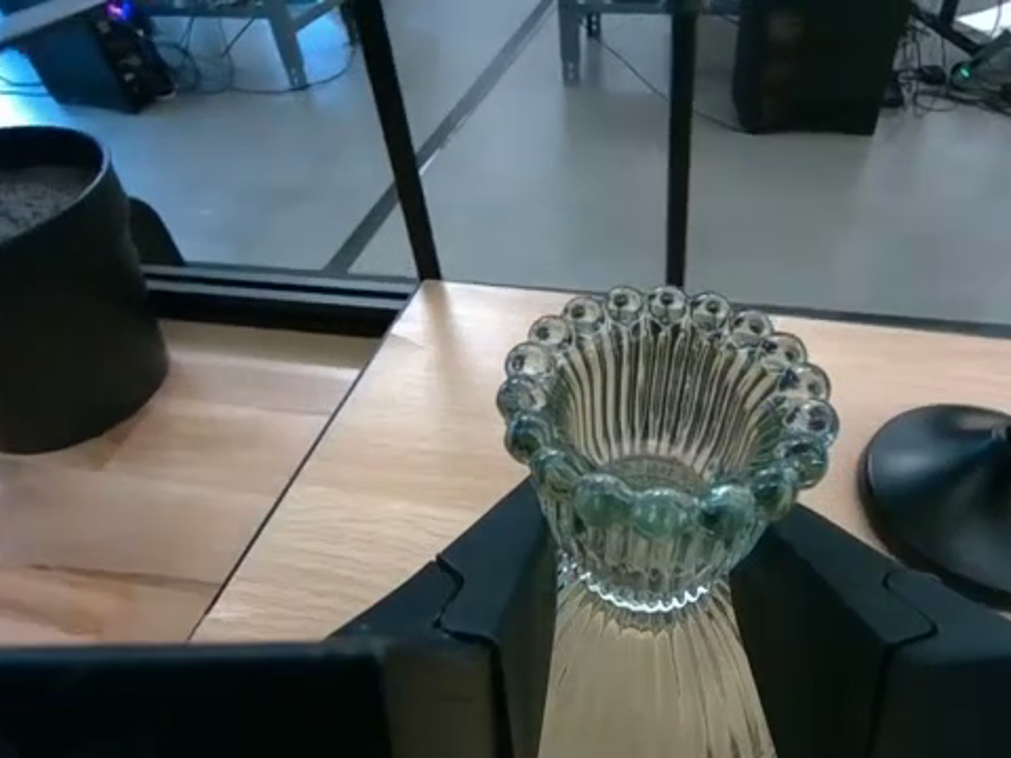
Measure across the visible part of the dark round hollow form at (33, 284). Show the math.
Physical size ≈ 14.3 cm
Edge pixels: (33, 127), (33, 451)
Size in pixels = 451 − 127 = 324 px
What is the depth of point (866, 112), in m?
2.278
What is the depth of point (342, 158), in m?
2.436
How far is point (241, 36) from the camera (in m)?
3.154
